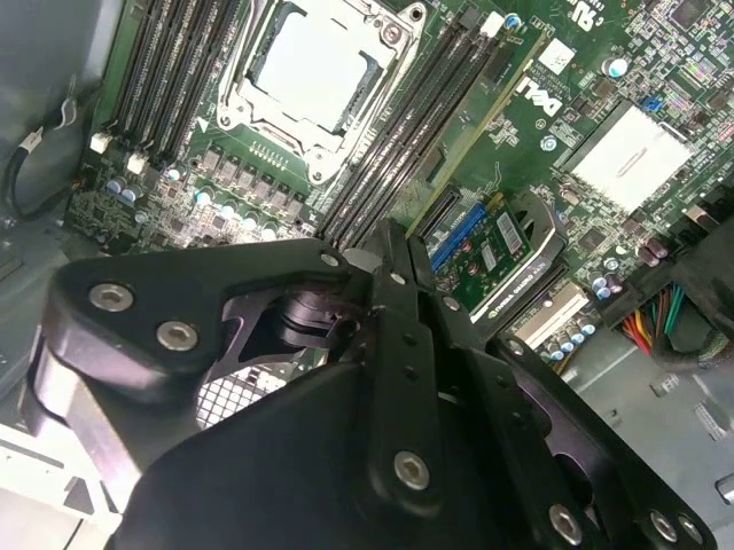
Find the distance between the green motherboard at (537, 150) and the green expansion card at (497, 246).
6.3 cm

